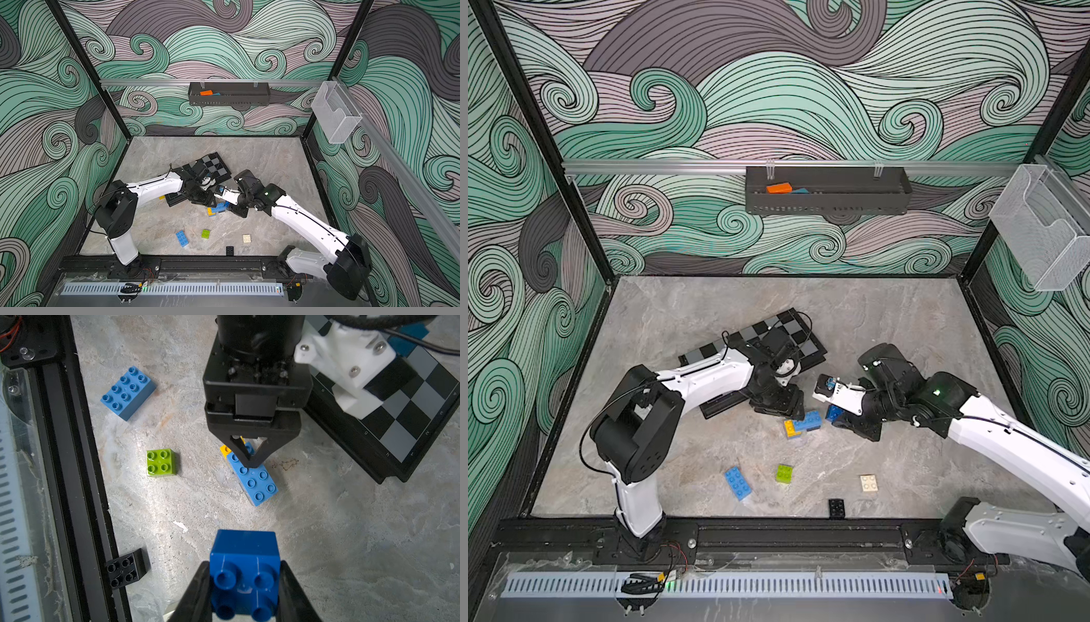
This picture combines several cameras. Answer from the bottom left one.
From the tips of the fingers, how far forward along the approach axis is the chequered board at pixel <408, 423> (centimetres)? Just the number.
18.6

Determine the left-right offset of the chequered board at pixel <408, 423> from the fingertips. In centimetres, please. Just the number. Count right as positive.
+23.2

